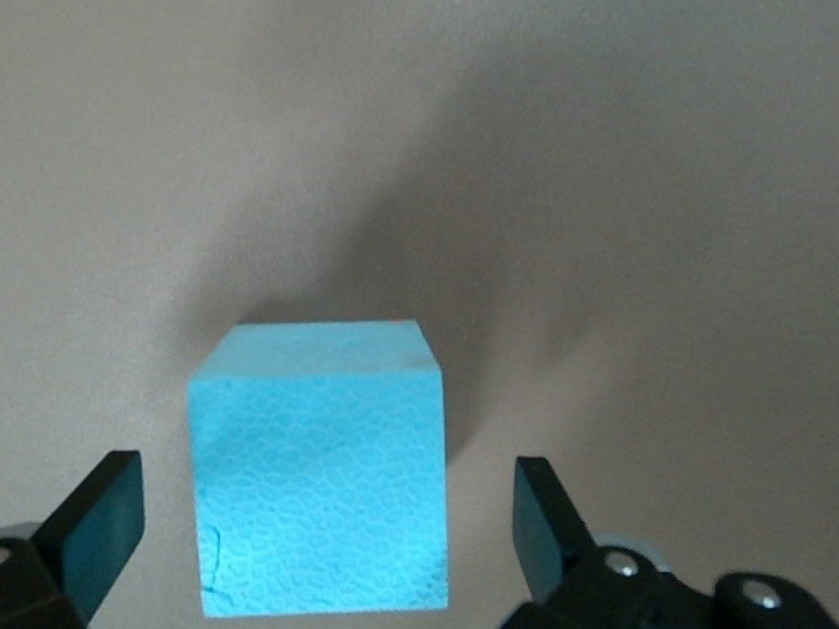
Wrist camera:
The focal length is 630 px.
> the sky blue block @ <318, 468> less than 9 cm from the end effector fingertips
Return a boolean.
true
